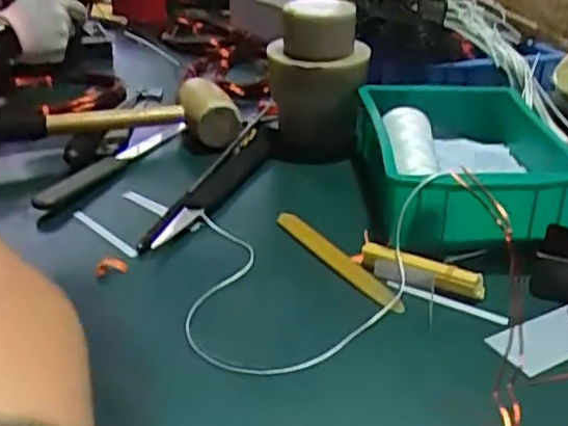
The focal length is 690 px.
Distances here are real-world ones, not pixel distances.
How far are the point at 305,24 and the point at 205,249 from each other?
232mm

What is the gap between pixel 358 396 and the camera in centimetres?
46.0

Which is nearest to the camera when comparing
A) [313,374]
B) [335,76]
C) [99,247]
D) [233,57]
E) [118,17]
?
[313,374]

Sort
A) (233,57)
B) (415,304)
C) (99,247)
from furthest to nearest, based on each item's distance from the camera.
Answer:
(233,57)
(99,247)
(415,304)

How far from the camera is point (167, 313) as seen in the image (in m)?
0.482

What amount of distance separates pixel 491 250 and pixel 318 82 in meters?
0.256

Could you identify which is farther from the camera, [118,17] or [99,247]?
[118,17]

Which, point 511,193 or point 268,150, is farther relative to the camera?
point 268,150

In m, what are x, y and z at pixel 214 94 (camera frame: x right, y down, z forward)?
(-0.074, -0.127, 0.737)

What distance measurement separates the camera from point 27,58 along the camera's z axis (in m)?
0.931

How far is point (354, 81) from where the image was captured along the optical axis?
2.288 ft

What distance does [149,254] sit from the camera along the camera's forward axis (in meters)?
0.554

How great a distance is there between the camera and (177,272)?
533 millimetres

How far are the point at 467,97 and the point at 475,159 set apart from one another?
0.071 m

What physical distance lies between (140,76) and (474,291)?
0.692 m

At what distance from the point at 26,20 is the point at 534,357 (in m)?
0.754

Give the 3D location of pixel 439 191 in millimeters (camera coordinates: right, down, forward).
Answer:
(122, -17, 532)

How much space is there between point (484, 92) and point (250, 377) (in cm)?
41.9

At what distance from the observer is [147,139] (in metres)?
0.736

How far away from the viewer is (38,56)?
92.1cm

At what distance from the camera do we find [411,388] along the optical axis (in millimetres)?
467

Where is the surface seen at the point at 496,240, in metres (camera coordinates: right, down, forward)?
(0.176, 0.023, 0.562)

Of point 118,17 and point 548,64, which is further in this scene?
point 118,17
